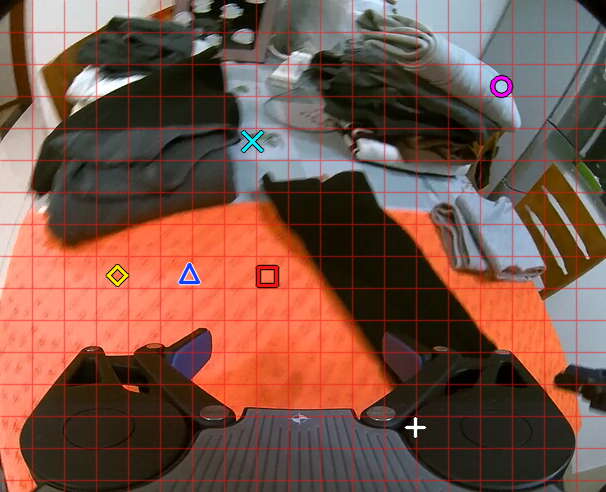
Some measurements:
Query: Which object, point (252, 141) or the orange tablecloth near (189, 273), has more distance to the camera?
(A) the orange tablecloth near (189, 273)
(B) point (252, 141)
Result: (B) point (252, 141)
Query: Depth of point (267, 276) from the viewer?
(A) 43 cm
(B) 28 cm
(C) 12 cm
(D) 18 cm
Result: (B) 28 cm
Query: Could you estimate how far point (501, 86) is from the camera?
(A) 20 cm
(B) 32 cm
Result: (B) 32 cm
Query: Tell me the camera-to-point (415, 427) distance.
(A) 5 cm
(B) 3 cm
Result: (A) 5 cm
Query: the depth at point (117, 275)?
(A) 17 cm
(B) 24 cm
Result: (B) 24 cm
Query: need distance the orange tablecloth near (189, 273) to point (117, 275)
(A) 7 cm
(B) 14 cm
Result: (A) 7 cm
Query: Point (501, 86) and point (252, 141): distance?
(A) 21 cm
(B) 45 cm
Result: (B) 45 cm
